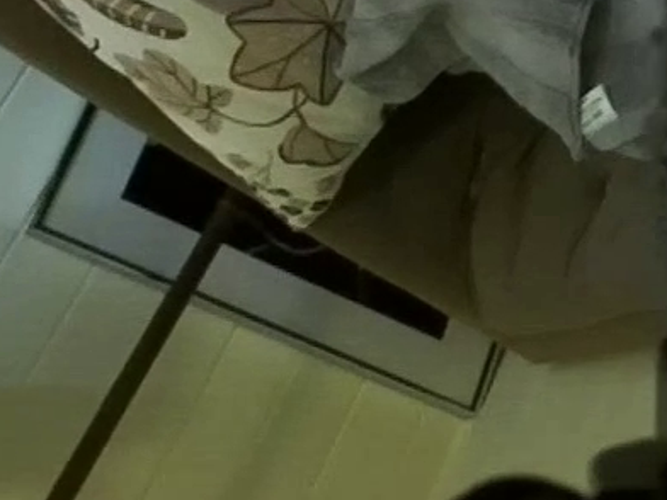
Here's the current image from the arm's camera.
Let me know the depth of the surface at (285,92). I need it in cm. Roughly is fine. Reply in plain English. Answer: The surface at (285,92) appears at a camera distance of 95 cm.
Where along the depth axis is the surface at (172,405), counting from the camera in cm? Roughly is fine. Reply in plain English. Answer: The picture puts the surface at (172,405) at a depth of 135 cm.
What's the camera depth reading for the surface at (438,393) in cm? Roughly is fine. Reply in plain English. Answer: The z-distance from the camera to the surface at (438,393) is 141 cm.
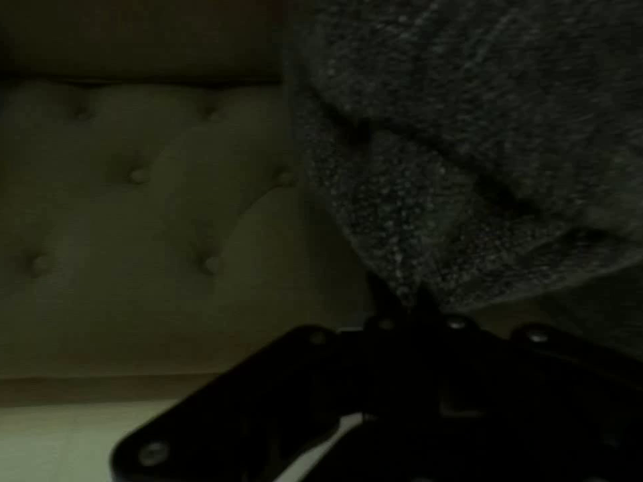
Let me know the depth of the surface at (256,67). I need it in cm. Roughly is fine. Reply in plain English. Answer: The surface at (256,67) appears at a camera distance of 57 cm.
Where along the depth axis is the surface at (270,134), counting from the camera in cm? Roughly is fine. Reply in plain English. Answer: The picture puts the surface at (270,134) at a depth of 55 cm.
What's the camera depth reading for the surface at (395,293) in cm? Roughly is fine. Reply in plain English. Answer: The z-distance from the camera to the surface at (395,293) is 15 cm.
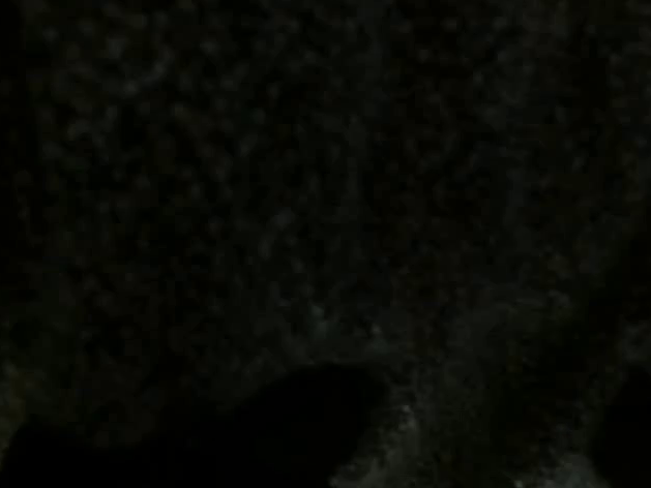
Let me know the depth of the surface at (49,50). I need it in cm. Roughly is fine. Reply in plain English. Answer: The surface at (49,50) appears at a camera distance of 8 cm.
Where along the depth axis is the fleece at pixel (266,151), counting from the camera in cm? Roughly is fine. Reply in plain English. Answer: The picture puts the fleece at pixel (266,151) at a depth of 9 cm.
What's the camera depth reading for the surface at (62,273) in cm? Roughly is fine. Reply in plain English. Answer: The z-distance from the camera to the surface at (62,273) is 10 cm.
